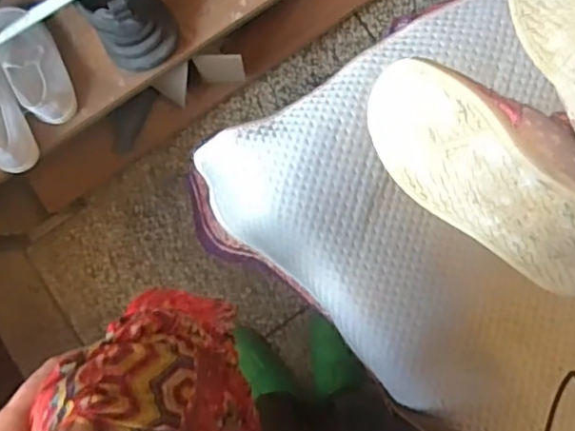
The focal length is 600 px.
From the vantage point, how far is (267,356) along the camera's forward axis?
127.2cm

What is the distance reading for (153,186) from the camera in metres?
1.330

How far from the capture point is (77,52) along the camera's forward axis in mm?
881

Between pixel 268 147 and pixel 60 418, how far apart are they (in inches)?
17.44

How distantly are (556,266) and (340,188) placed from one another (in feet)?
1.318

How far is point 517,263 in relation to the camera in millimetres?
342

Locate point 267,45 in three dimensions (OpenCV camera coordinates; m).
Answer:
(-0.041, -0.374, 1.273)

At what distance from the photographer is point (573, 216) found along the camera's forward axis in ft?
1.033

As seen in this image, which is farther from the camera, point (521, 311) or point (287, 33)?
point (287, 33)

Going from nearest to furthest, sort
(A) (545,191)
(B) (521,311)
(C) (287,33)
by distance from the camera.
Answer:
(A) (545,191), (B) (521,311), (C) (287,33)

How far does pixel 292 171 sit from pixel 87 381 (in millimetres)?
418

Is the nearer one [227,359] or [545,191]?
[545,191]

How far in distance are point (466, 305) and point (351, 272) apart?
14.1 cm

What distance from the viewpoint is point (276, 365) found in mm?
1273

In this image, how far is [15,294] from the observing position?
1350 millimetres

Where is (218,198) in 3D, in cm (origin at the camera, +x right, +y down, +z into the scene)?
(-8.9, -2.7, 80.6)

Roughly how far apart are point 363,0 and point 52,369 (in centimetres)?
112.4

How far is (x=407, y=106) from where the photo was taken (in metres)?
0.347

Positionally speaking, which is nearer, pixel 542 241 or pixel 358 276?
pixel 542 241

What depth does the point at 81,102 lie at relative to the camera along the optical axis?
876 millimetres

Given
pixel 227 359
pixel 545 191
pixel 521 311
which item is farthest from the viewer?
pixel 521 311

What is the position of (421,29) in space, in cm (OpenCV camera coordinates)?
(17.0, -23.7, 72.9)

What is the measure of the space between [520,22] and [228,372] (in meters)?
0.286
